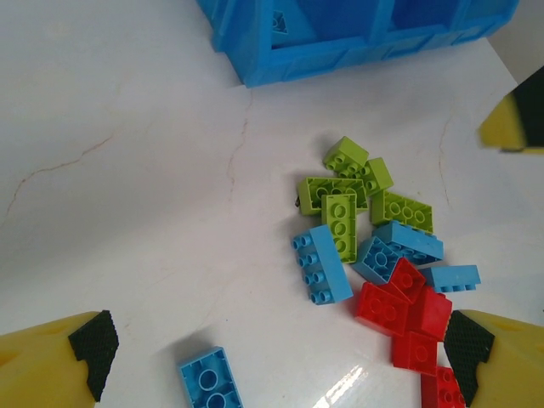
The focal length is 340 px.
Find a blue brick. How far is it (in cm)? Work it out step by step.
Position in the image: (324, 275)
Edge pixels: (308, 230), (333, 302)
Size in the image = √((333 − 308)² + (302 − 230)²) = 76 px
True size ≈ 6.1 cm
Depth = focal length × true size / size in the image = 340 × 6.1 / 76 = 27.3 cm
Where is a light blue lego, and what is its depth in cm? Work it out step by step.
Position in the image: (206, 376)
Edge pixels: (186, 391), (231, 376)
Size in the image = √((231 − 186)² + (391 − 376)²) = 47 px
True size ≈ 3.1 cm
Depth = focal length × true size / size in the image = 340 × 3.1 / 47 = 22.4 cm
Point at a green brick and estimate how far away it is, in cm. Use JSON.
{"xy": [389, 206], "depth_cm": 33.4}
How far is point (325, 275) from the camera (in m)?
0.271
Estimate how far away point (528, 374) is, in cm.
6.4
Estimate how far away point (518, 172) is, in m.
0.477
